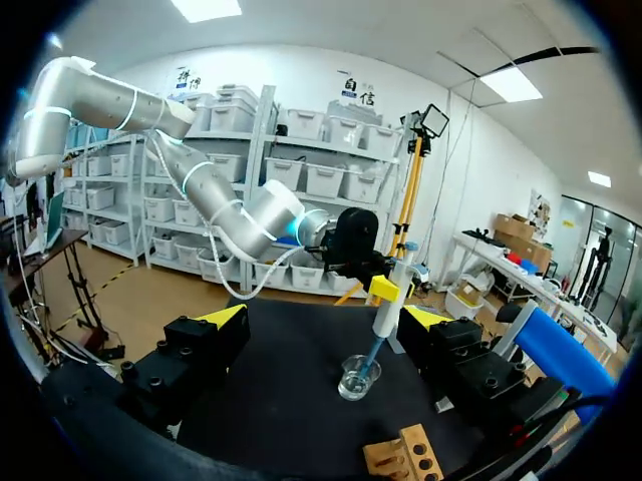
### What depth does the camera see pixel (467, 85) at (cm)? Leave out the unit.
161.4

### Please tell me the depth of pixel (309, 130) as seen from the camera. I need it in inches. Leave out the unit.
58.4

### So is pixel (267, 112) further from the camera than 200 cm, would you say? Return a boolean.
False

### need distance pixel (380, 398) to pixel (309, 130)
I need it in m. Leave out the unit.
1.632

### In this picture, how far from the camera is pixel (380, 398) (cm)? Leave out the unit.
31.7

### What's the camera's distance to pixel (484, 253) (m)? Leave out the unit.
1.702

